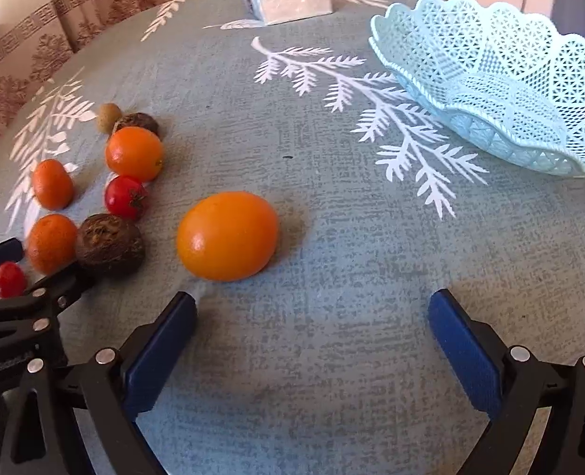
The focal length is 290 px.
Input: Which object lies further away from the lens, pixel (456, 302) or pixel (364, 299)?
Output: Pixel (364, 299).
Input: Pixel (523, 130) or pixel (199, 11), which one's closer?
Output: Pixel (523, 130).
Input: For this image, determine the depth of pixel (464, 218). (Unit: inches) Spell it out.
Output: Five inches.
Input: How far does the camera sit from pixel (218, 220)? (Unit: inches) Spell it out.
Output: Four inches.
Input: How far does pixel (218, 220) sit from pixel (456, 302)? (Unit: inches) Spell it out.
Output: Four inches.
